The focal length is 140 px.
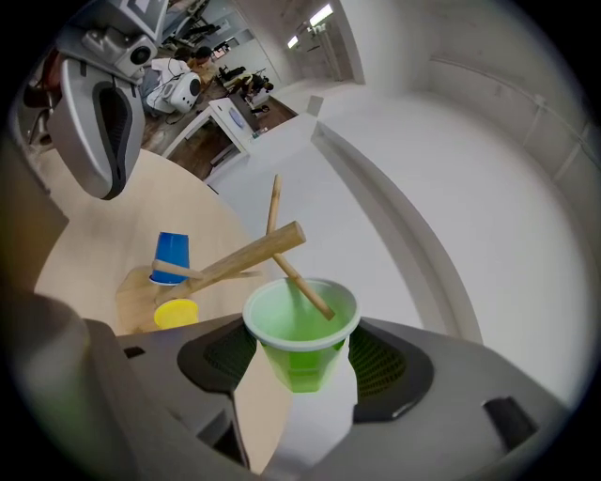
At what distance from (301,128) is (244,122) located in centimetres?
75.3

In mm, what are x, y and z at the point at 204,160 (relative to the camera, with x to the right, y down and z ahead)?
(-1352, -1132, 1591)

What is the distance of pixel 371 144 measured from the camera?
73.7 cm

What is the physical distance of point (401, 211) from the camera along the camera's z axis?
2.027 feet

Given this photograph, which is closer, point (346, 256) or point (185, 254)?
point (185, 254)

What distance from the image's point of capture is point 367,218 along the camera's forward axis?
72.1cm

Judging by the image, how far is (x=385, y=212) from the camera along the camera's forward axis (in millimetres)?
693

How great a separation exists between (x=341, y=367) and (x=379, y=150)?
44.70 inches

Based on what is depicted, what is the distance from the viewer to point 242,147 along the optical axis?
1093 mm

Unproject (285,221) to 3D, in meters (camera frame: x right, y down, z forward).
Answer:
(-0.102, -0.134, 0.931)

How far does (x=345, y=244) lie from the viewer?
2.338ft

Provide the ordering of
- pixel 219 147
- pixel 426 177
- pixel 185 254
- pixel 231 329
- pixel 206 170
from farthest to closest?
pixel 219 147 → pixel 206 170 → pixel 426 177 → pixel 185 254 → pixel 231 329

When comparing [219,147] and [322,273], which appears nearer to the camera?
[322,273]

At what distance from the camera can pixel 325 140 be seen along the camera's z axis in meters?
1.19

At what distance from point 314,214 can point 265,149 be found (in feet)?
3.15

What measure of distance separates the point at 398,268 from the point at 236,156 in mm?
1516

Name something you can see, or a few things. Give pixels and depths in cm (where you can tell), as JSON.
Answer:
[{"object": "green cup", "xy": [300, 340]}, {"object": "tree", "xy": [245, 257], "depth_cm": 12.3}]

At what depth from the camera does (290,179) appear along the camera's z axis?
1.11 m
